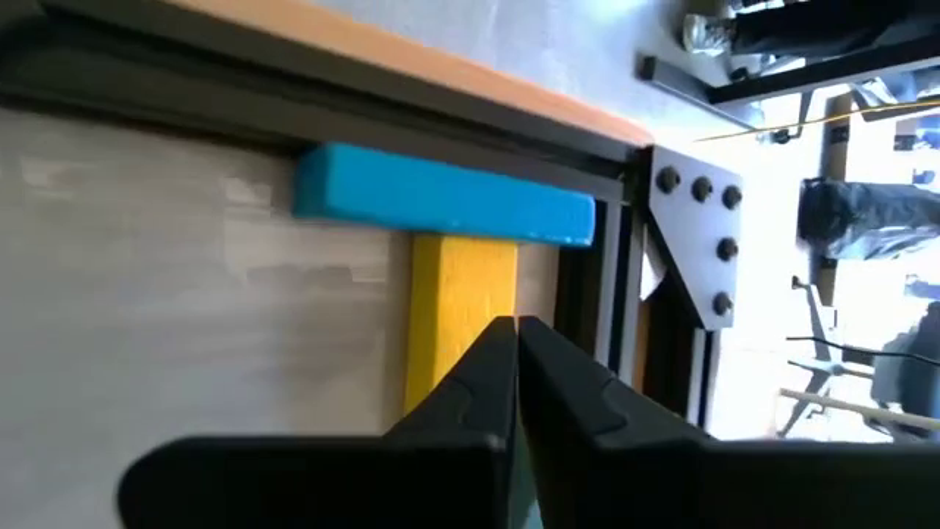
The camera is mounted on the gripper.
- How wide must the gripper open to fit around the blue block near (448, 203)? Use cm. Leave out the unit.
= 1.7
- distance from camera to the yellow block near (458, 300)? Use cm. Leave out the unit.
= 12.9
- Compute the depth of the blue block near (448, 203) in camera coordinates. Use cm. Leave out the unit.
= 11.8
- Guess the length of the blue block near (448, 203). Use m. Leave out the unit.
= 0.085
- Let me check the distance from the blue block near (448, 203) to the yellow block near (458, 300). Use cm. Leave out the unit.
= 2.7
